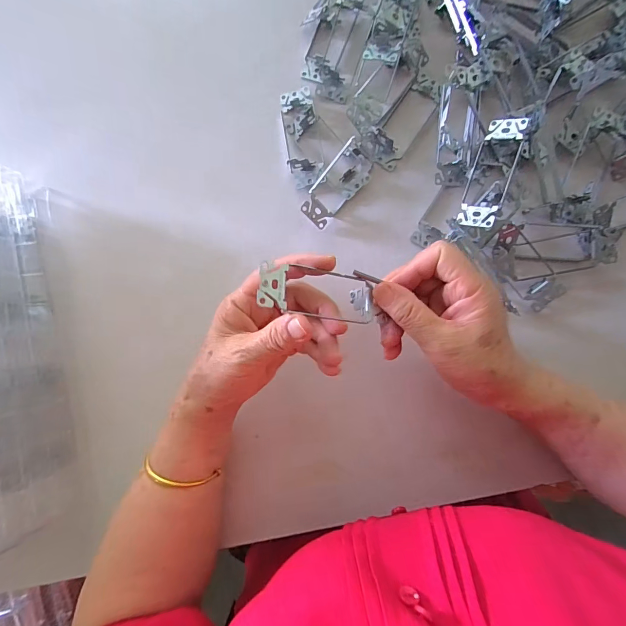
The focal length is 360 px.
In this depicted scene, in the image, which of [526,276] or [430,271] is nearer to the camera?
[430,271]

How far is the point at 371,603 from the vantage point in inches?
8.36

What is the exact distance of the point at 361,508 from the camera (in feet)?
1.157

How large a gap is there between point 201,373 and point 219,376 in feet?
0.064

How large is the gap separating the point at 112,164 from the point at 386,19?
327 millimetres

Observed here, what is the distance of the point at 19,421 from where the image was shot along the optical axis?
0.322 m

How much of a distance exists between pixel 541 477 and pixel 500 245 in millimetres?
224

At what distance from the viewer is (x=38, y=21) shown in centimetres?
42.0

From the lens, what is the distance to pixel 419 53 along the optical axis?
0.353 meters

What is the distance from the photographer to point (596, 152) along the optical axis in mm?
338

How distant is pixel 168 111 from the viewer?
394mm

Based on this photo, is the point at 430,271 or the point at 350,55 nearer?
the point at 430,271

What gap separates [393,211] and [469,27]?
18.6 cm

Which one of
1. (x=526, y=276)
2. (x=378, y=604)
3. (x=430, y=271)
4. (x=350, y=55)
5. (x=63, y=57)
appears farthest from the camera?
(x=63, y=57)

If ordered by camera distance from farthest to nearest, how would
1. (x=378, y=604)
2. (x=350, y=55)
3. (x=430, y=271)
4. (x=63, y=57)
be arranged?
(x=63, y=57) > (x=350, y=55) > (x=430, y=271) > (x=378, y=604)

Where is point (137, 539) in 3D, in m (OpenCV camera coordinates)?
(-0.144, 0.186, 0.299)

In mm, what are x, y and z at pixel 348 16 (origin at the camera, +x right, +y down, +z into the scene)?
(38, -313, 372)

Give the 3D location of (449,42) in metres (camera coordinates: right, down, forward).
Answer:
(0.142, -0.283, 0.364)

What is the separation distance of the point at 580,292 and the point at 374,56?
0.307 meters

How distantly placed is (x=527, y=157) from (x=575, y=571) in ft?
1.108

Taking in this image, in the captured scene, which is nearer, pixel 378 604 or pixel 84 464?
pixel 378 604

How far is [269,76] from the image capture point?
0.383m

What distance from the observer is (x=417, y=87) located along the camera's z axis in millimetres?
362
